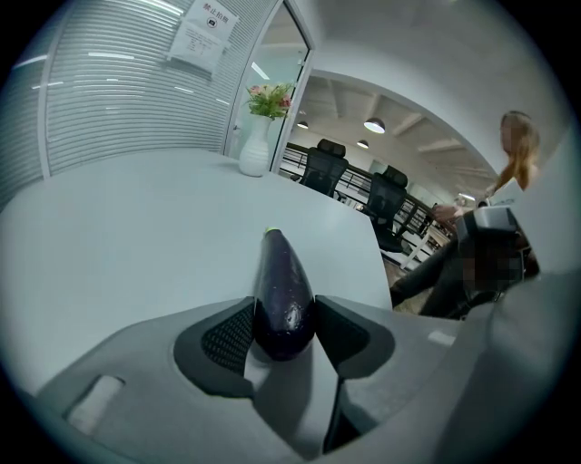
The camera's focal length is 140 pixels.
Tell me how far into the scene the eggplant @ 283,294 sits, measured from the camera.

~93 mm

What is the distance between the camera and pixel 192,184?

~285 mm

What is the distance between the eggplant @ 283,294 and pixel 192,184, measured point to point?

~339 mm

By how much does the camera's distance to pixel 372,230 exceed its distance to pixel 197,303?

~292 mm

